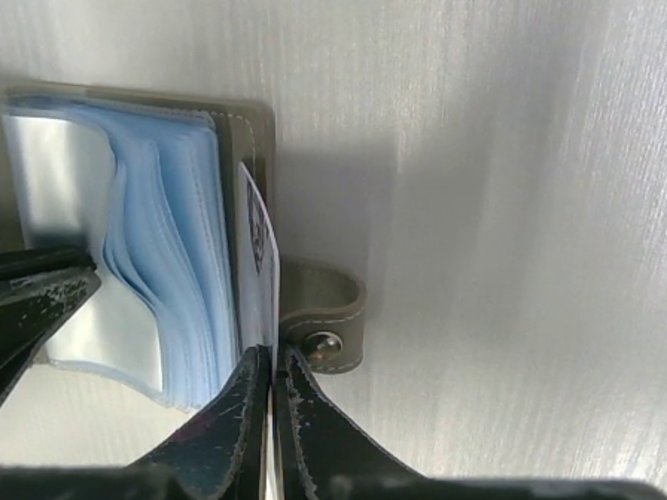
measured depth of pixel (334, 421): 9.3 centimeters
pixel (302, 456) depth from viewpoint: 7.8 centimeters
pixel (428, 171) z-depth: 13.7 centimeters
